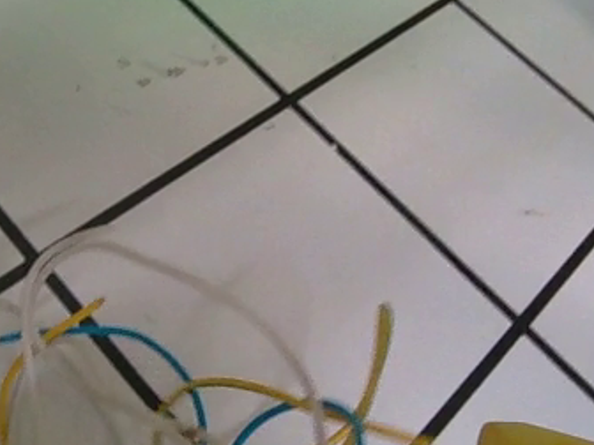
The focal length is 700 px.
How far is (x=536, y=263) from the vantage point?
0.759 ft

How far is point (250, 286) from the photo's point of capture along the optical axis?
0.634ft

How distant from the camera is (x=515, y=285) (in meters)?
0.224

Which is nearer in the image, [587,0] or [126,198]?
[126,198]

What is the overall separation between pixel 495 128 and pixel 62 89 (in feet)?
0.496

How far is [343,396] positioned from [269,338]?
0.024 meters

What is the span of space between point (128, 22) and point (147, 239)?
0.082m

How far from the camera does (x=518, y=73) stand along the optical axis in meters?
0.277

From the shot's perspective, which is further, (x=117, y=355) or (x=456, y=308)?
(x=456, y=308)

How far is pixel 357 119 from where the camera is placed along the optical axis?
238 mm

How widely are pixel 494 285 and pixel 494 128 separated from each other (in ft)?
0.212

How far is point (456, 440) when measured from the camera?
19.1 centimetres

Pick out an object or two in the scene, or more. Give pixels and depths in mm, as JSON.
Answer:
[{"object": "white tiled table", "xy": [186, 2], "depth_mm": 240}]

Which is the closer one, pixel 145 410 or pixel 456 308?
pixel 145 410

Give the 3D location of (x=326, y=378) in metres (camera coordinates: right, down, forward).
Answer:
(0.007, 0.041, 0.187)

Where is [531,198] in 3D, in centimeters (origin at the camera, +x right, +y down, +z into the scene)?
(7.8, -0.8, 24.5)

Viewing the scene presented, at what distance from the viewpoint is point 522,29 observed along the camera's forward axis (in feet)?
0.959

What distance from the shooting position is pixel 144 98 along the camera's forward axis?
213 mm
